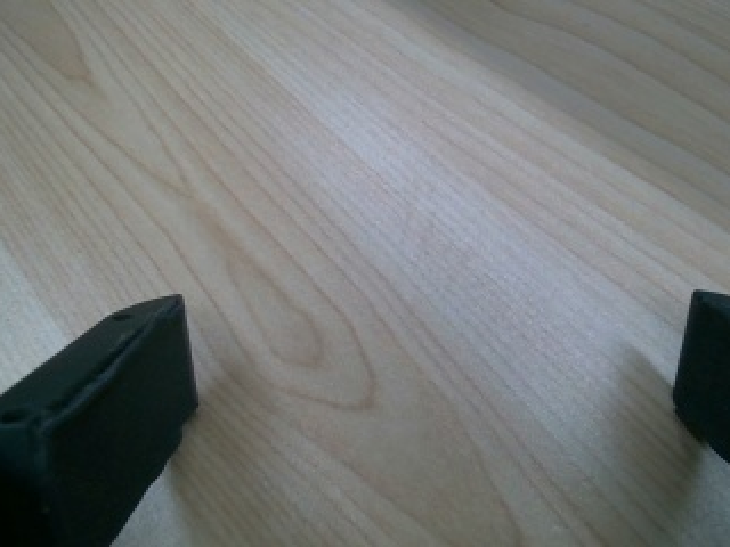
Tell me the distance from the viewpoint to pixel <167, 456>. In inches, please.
roughly 3.0 inches
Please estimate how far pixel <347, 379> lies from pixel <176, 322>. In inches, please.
roughly 1.4 inches
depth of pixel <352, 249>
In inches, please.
roughly 4.4 inches
